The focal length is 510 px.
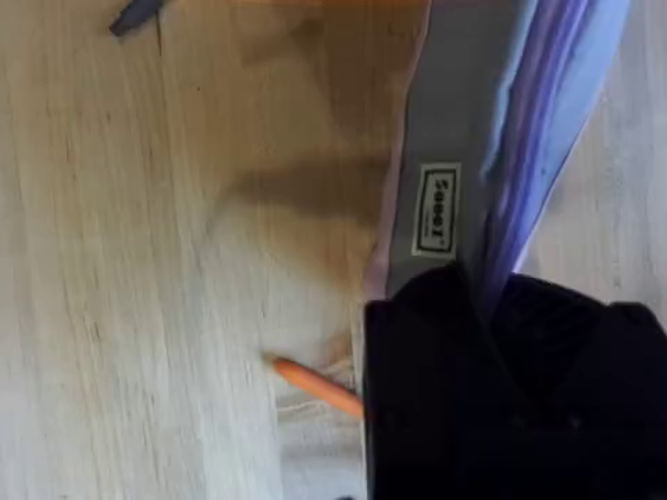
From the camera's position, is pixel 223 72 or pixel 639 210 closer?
pixel 639 210

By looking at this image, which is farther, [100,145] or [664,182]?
[100,145]

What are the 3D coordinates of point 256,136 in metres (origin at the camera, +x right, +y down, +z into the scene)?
(-0.042, -0.061, 0.277)

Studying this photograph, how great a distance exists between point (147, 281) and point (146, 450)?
99 mm

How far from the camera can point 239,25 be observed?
10.84 inches

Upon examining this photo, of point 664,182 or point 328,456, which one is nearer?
point 664,182

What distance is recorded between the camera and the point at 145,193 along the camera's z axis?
28.7 cm

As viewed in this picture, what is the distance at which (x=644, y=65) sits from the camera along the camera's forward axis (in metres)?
0.249

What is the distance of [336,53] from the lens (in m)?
0.269

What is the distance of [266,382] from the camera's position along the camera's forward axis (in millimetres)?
284

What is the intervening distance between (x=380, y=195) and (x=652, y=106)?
14.4 cm

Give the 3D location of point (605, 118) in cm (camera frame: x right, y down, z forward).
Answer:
(13.8, -6.7, 25.2)

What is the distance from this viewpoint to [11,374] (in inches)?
11.99

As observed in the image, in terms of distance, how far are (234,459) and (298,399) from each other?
5.2cm

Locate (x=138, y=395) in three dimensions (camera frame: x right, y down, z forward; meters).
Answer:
(-0.112, 0.084, 0.295)

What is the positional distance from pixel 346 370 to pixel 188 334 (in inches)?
3.61

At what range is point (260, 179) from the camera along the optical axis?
27.8 cm

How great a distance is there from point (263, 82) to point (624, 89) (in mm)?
186

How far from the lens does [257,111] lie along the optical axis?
0.906 ft

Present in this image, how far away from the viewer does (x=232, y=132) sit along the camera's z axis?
27.9 centimetres

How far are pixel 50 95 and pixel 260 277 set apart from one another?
157mm
